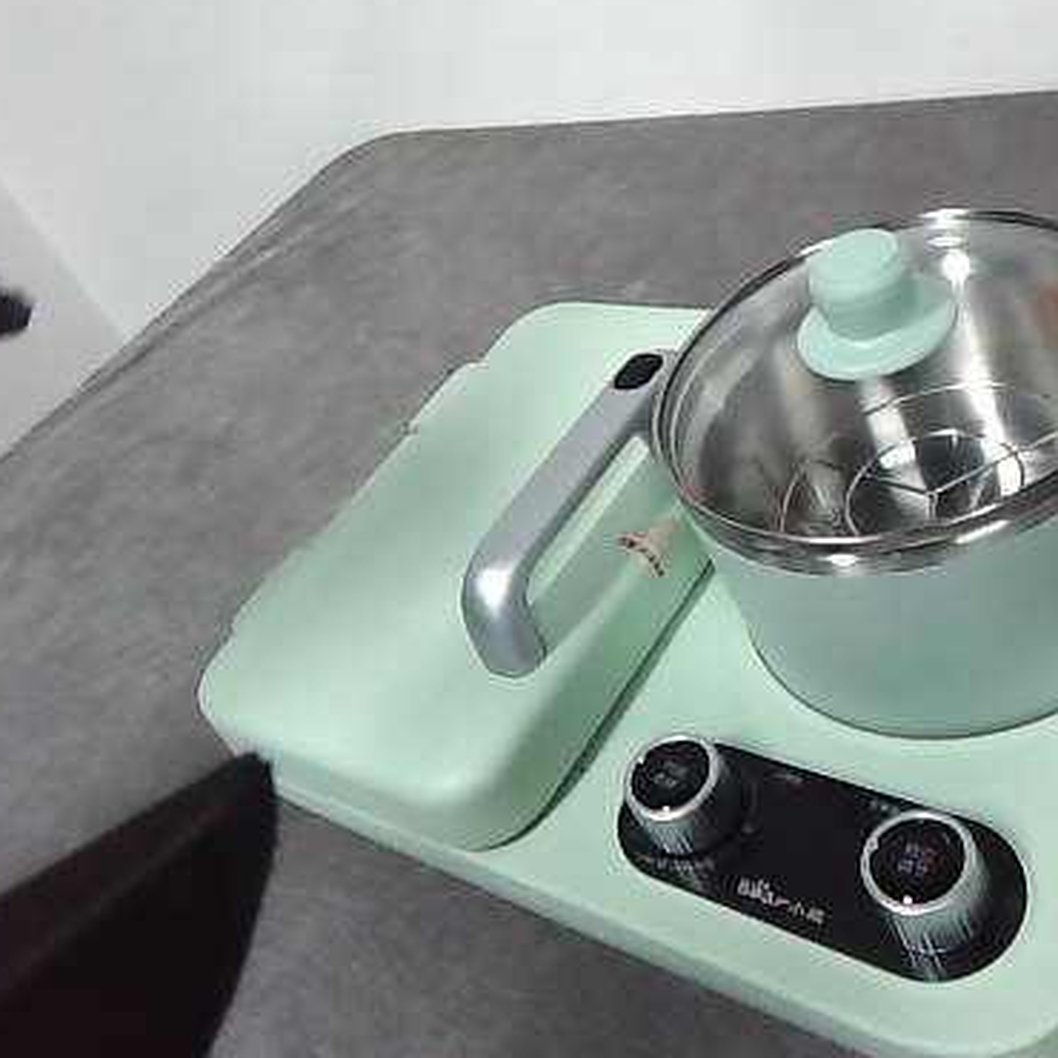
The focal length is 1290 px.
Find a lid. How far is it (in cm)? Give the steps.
Pixel: (907, 393)
Edges: (851, 233), (968, 541)
Span in the image = sqrt((968 - 851)^2 + (541 - 233)^2) = 329 px
Physical span ≈ 9.8 cm
Distance = focal length * physical span / span in the image = 1290 * 9.8 / 329 = 38.4 cm
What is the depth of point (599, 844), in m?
0.420
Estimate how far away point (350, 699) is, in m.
0.467
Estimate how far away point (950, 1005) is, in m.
0.342
